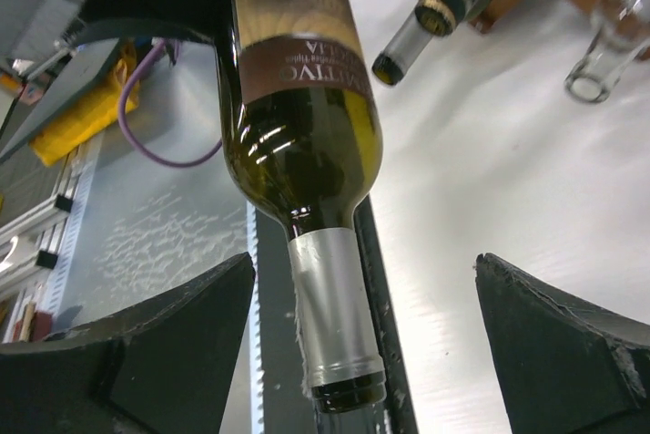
<question>From the tips of the fingers, how far forward along the approach axis is the bottle @ 300,126? Use centimetres. No need to be exact. Format: JSON</question>
<answer>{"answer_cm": 4}</answer>
